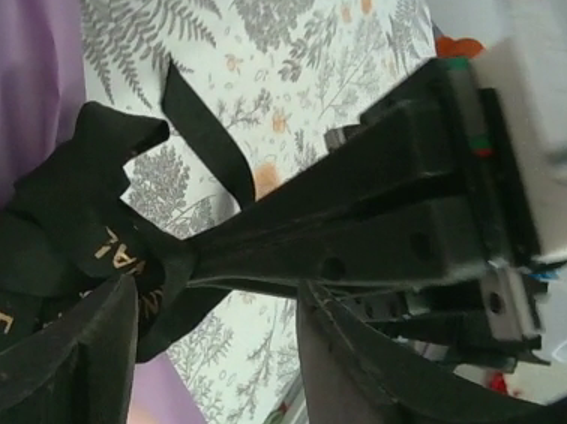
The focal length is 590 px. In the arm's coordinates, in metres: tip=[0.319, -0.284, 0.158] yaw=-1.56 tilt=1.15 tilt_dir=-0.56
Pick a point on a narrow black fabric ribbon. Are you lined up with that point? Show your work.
Narrow black fabric ribbon: pixel (63, 235)
Spot straight below the gripper: (37, 270)
Gap right in the image: about 0.004 m
Gap up in the image: about 0.012 m
Image right, in the arm's axes = (cos(yaw), sin(yaw)) = (cos(-1.56), sin(-1.56)) = (0.011, -1.000)
Image up, in the arm's axes = (-sin(yaw), cos(yaw)) = (1.000, 0.011)
Move = gap right * image right + gap up * image up = 0.004 * (0.011, -1.000) + 0.012 * (1.000, 0.011) = (0.012, -0.004) m
New position = tip + move = (0.319, -0.284) + (0.012, -0.004) = (0.331, -0.288) m
Length of the move = sqrt(0.012^2 + (-0.004)^2) = 0.013 m
Lined up (within 0.02 m)? 0.013 < 0.02, so yes
